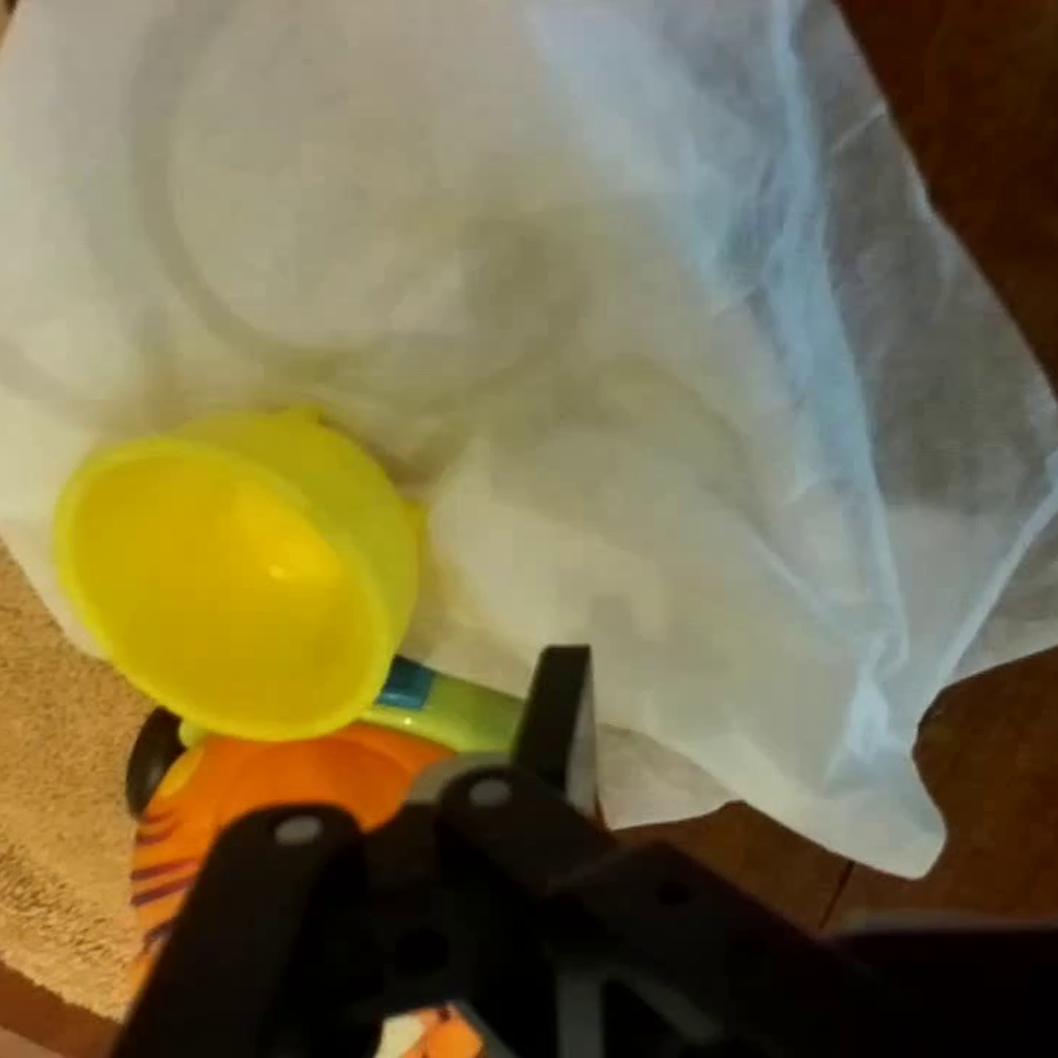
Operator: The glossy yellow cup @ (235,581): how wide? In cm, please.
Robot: 6.2 cm.
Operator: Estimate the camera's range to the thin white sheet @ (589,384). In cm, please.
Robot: 17.9 cm.
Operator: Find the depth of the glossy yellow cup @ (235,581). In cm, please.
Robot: 19.6 cm.
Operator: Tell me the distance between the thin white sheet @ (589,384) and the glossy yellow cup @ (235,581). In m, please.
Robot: 0.076 m.
